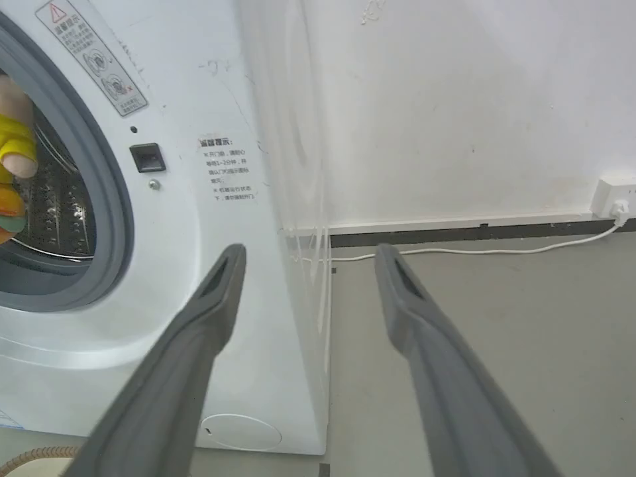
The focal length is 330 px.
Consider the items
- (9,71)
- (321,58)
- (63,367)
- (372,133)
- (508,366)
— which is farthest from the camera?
(372,133)

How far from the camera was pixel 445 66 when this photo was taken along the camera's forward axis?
0.65 meters

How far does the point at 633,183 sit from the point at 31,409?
126.1 centimetres

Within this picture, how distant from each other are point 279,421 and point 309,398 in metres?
0.07

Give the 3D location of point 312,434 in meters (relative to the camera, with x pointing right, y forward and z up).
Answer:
(-0.008, 0.433, -0.263)

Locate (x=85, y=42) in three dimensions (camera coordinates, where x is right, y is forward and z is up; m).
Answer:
(-0.152, 0.197, 0.129)

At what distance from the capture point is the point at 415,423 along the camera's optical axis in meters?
0.52

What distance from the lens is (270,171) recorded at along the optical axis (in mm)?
223

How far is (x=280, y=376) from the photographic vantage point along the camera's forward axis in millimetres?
357

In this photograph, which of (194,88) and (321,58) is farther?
(321,58)

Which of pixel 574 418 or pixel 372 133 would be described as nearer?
pixel 574 418

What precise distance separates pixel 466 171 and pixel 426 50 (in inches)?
11.11

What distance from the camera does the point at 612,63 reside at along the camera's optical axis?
2.072 ft

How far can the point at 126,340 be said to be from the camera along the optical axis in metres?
0.37

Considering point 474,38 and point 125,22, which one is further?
point 474,38

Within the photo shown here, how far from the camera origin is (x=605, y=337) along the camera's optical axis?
0.60 metres

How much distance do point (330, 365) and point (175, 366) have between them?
1.945 ft

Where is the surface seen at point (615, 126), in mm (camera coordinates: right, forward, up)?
(637, 697, 241)

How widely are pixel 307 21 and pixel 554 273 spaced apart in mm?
751

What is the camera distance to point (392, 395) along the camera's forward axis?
56.3 cm

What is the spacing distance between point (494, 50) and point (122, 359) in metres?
0.81

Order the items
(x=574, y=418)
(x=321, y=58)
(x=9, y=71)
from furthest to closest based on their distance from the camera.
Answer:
(x=321, y=58), (x=574, y=418), (x=9, y=71)

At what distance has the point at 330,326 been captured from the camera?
68.9 centimetres
